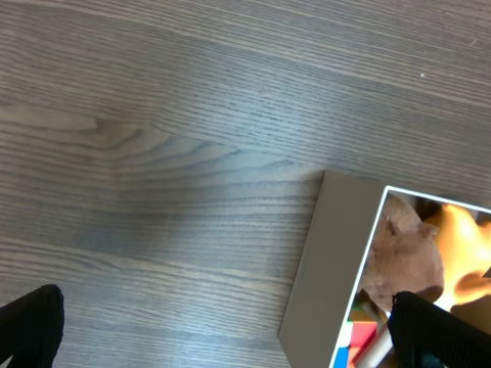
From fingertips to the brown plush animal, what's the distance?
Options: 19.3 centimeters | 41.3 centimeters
19.3 centimeters
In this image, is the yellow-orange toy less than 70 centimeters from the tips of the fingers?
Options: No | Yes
Yes
